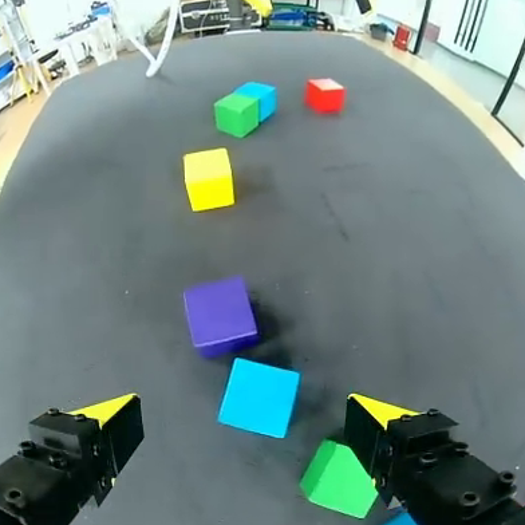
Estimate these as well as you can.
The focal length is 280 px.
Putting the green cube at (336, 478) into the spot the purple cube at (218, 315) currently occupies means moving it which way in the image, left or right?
Left
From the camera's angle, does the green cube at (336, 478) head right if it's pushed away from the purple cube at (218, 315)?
Yes
